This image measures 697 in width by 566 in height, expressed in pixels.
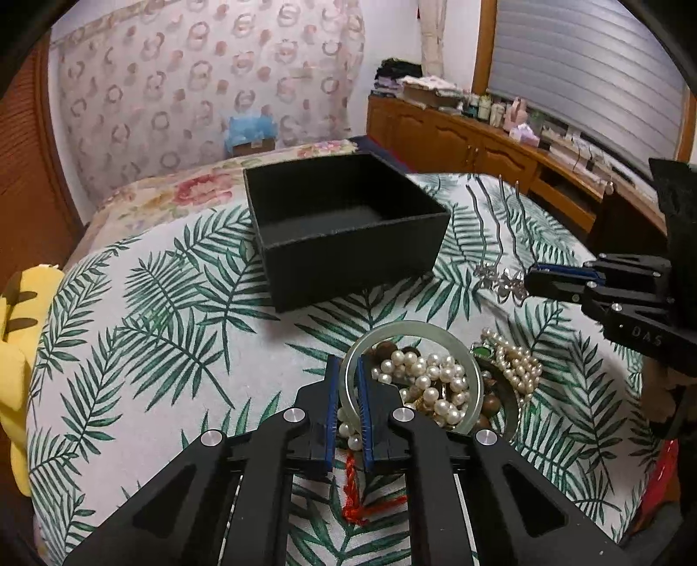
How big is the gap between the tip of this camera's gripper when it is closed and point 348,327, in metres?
0.043

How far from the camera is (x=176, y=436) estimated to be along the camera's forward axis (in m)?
0.113

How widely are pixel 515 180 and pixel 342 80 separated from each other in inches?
57.97

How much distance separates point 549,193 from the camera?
89.7 cm

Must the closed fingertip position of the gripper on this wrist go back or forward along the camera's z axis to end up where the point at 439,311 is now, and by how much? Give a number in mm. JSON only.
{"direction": "forward", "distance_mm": 53}

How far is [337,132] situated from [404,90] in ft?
2.154

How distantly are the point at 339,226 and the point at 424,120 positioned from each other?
164.9 cm

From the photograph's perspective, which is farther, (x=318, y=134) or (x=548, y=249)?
(x=318, y=134)

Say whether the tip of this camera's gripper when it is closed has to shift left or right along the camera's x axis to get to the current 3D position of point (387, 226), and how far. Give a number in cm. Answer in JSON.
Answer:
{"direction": "right", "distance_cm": 2.3}

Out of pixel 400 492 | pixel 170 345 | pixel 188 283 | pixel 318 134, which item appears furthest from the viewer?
pixel 318 134

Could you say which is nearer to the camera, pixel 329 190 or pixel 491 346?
pixel 491 346

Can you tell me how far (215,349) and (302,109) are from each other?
2068 mm

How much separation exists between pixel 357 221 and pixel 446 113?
61.19 inches

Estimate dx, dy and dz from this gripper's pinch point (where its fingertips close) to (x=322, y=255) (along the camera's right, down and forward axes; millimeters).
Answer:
(-15, -58, 20)

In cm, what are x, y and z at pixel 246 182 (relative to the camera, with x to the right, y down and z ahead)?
(-8.0, -8.9, 18.6)

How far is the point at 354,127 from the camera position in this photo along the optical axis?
191.7 cm

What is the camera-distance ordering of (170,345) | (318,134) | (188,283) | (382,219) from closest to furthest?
1. (170,345)
2. (188,283)
3. (382,219)
4. (318,134)

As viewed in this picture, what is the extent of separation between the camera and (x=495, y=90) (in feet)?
4.036

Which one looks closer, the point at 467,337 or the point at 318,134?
the point at 467,337

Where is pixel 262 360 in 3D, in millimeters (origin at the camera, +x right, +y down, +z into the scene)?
(-51, 38, 151)

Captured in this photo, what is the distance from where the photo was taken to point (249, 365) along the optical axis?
0.148 metres

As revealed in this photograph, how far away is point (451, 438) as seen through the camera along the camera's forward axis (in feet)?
0.229

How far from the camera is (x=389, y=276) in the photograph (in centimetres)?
19.1

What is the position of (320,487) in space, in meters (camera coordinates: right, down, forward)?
(-0.013, 0.093, 0.106)

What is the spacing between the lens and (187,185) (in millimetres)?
927

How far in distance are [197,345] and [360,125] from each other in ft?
7.591

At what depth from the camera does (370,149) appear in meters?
1.198
